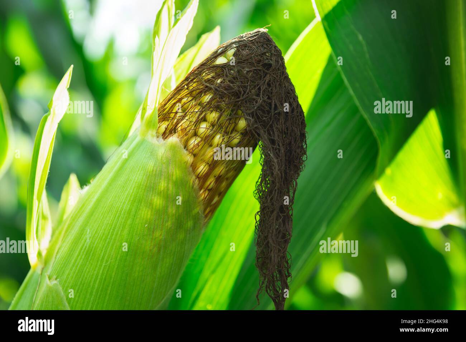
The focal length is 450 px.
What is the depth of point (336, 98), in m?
0.258
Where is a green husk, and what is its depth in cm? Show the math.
Location: (116, 226)
Edge pixels: (56, 309), (185, 152)
Apparent span = sqrt((185 - 56)**2 + (309 - 152)**2) = 203 px
True span ~ 9.5 cm
Distance from the camera = focal length * true span / apparent span = 450 * 9.5 / 203 = 21.1 cm
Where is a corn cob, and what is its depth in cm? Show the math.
Location: (185, 175)
Edge pixels: (10, 308), (288, 80)
Apparent span = sqrt((288 - 10)**2 + (308 - 80)**2) = 360 px
True span ~ 17.1 cm
Distance from the camera = focal length * true span / apparent span = 450 * 17.1 / 360 = 21.4 cm
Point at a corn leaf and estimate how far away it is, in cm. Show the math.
Location: (308, 191)
Edge pixels: (215, 308), (348, 94)
Apparent span = sqrt((348 - 215)**2 + (308 - 94)**2) = 252 px
True span ~ 14.7 cm
Distance from the camera = focal length * true span / apparent span = 450 * 14.7 / 252 = 26.2 cm
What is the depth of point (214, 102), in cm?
21.3
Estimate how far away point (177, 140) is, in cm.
21.5
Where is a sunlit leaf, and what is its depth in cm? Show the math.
Location: (43, 169)
Edge pixels: (32, 266), (72, 66)
Apparent span = sqrt((72 - 32)**2 + (266 - 66)**2) = 204 px
True span ~ 9.5 cm
Distance from the camera = focal length * true span / apparent span = 450 * 9.5 / 204 = 21.0 cm
